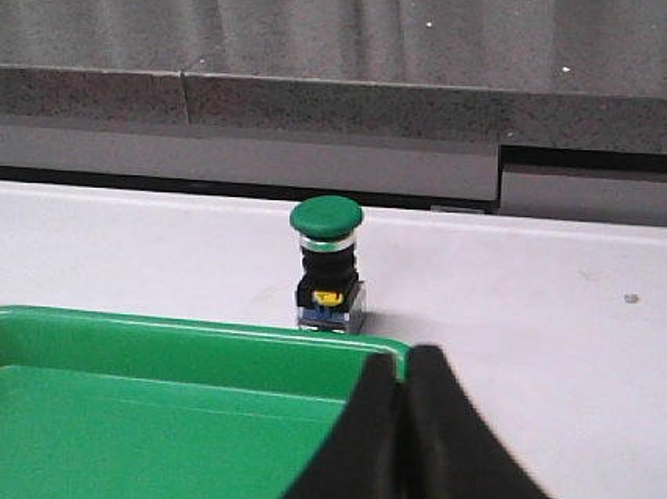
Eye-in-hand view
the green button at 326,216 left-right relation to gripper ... left
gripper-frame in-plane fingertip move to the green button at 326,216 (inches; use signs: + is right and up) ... [-1.6, -3.0]
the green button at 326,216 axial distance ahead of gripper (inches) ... 10.6
